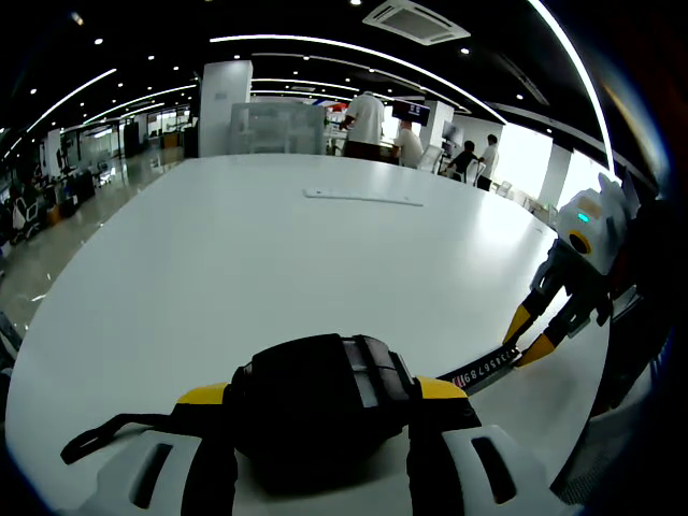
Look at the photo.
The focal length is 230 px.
| depth at the point at column 384, row 310 (meters) | 0.21 |
| camera range to the point at column 267, row 83 (meters) | 4.44 |
| farther object (the point at column 487, row 221 | the point at column 342, row 220) | point at column 487, row 221 |
| direct distance the point at column 267, row 83–the point at column 446, row 296 (meters) | 6.93 |
| relative depth the point at column 505, row 225 wrt the point at column 331, row 197 (meters) | 0.13 |
